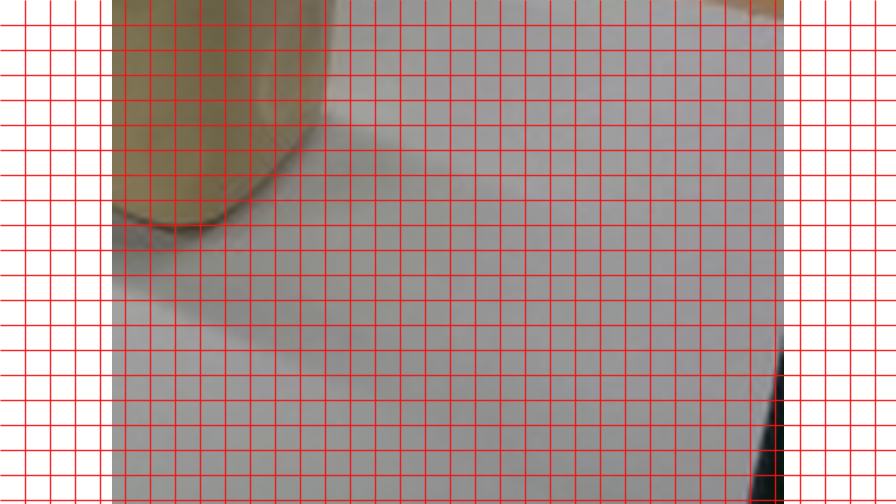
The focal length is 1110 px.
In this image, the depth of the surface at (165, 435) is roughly 9.5 inches.
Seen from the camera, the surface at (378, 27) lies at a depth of 14.9 inches.
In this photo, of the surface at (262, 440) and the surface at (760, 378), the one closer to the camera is the surface at (262, 440).
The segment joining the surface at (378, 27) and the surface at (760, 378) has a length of 6.7 inches.
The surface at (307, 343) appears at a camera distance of 10.6 inches.
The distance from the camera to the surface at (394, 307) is 11.1 inches.
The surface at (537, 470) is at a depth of 10.0 inches.
